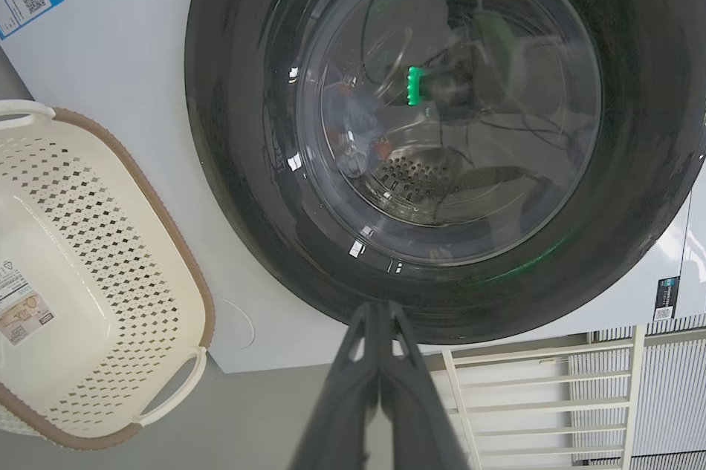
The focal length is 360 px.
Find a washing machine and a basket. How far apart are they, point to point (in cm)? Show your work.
Washing machine: at (506, 157), depth ~ 37.6 cm
Basket: at (64, 309), depth ~ 40.6 cm
Difference across the image ~ 52.3 cm
Depth difference = 40.6 - 37.6 = 3.0 cm
Distance = sqrt(difference across the image**2 + depth difference**2) = sqrt(52.3**2 + 3.0**2) = 52.4 cm
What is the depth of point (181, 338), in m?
0.428
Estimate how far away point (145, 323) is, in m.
0.446
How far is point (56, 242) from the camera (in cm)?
41.1
